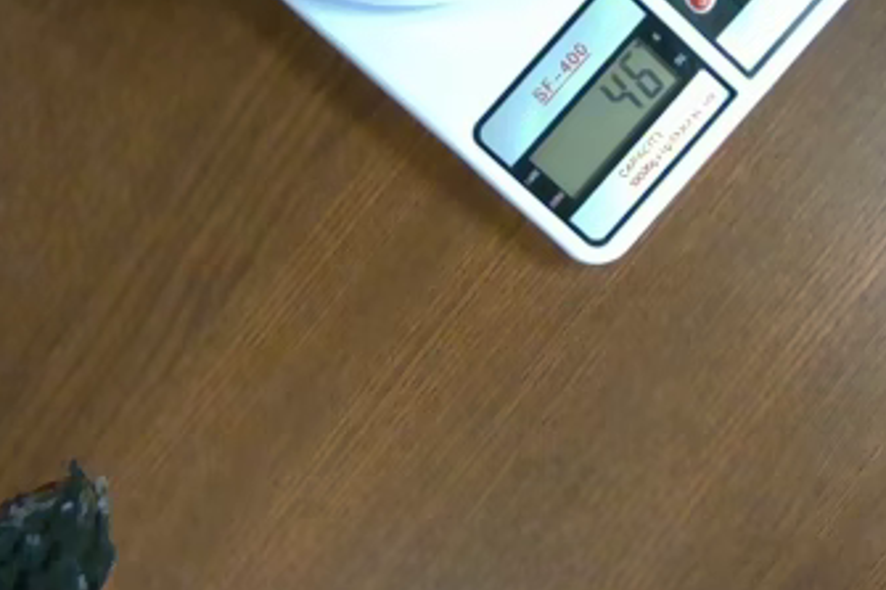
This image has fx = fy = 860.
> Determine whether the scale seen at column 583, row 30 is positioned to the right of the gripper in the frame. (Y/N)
Y.
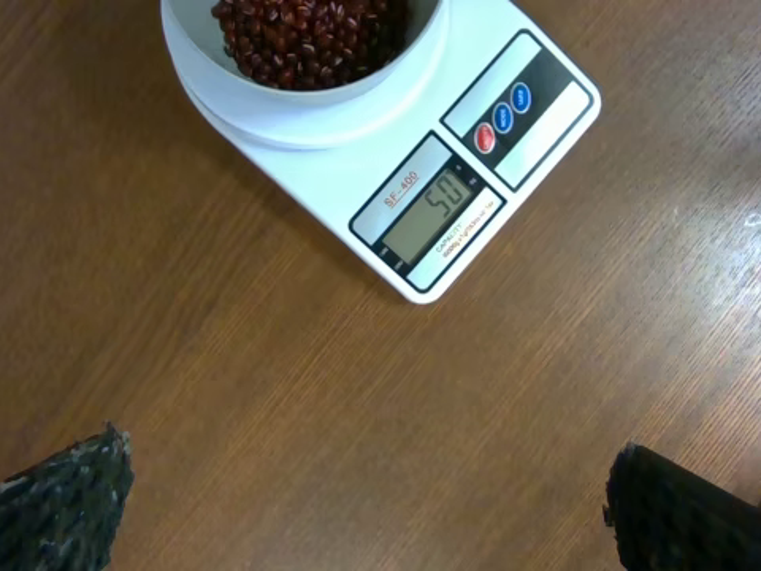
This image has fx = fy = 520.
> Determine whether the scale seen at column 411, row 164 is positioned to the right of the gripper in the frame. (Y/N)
Y.
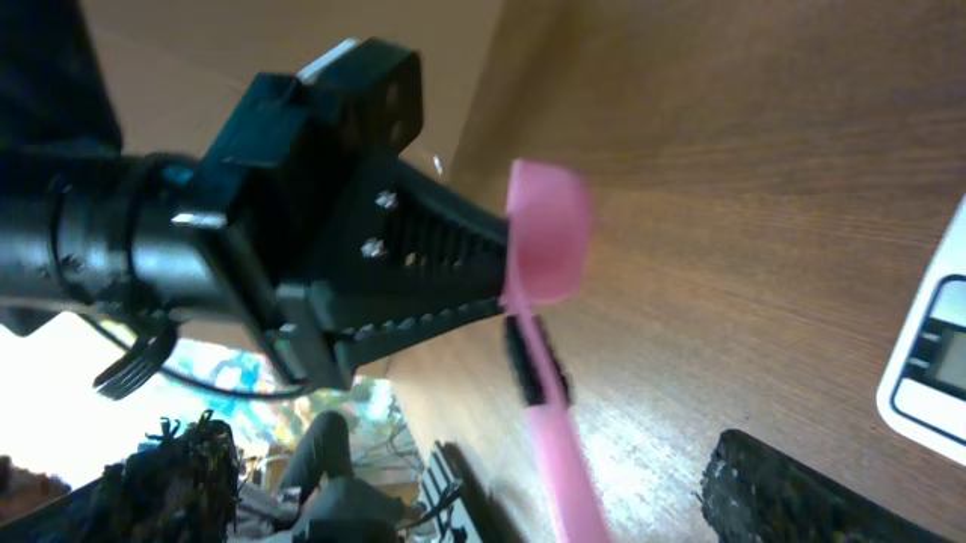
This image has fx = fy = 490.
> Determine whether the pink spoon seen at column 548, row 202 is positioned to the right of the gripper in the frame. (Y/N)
Y.
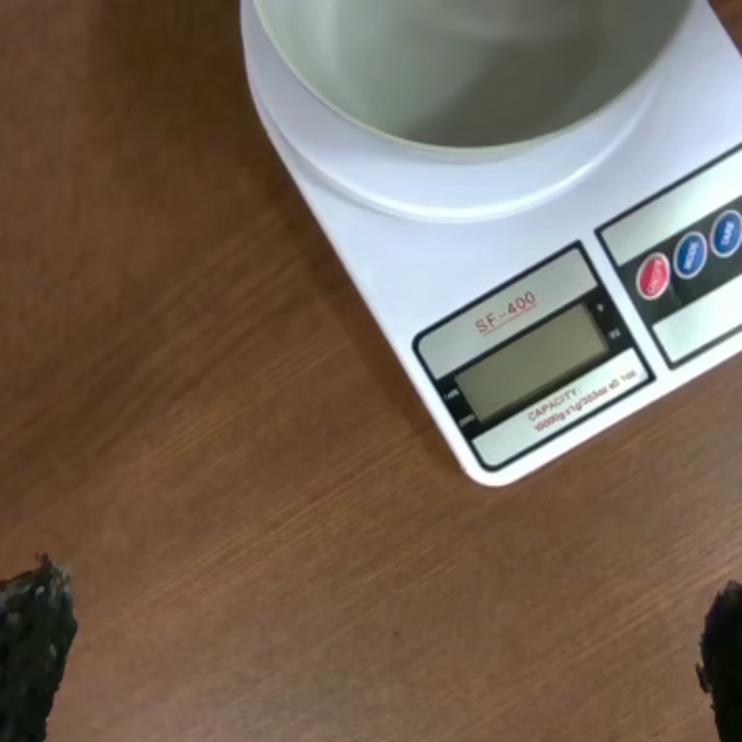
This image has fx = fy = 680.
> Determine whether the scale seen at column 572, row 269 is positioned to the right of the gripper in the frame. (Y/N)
Y.
